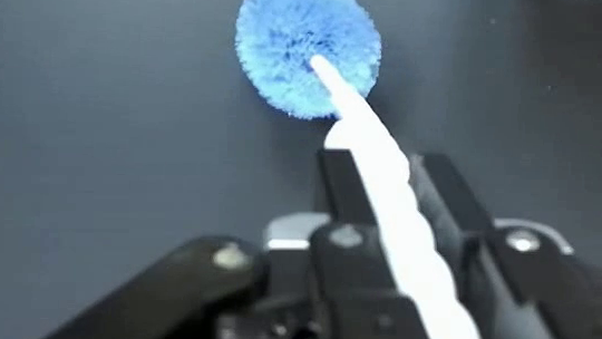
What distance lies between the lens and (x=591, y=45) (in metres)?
0.421

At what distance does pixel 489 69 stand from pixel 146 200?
7.70 inches

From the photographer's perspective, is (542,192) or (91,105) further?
(91,105)

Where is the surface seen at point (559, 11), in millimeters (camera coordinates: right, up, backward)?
(131, 81, -423)

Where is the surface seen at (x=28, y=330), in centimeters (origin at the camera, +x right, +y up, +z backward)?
(-15.3, -9.0, -45.5)

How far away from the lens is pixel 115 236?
1.475 feet

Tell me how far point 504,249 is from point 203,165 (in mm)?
327

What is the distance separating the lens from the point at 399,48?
432 millimetres

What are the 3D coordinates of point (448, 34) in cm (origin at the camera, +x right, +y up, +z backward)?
(7.6, 7.1, -42.9)

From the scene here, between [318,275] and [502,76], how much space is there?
0.329m

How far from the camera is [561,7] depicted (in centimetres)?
42.3

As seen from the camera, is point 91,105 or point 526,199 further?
point 91,105

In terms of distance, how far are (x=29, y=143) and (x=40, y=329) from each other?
0.343ft

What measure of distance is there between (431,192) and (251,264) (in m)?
0.050

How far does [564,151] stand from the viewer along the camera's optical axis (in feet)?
1.386

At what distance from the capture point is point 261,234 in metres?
0.440

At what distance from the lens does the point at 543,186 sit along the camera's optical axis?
0.423 meters

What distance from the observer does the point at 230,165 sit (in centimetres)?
44.2

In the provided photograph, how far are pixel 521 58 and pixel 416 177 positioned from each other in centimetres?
27.9

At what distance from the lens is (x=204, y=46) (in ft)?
1.459
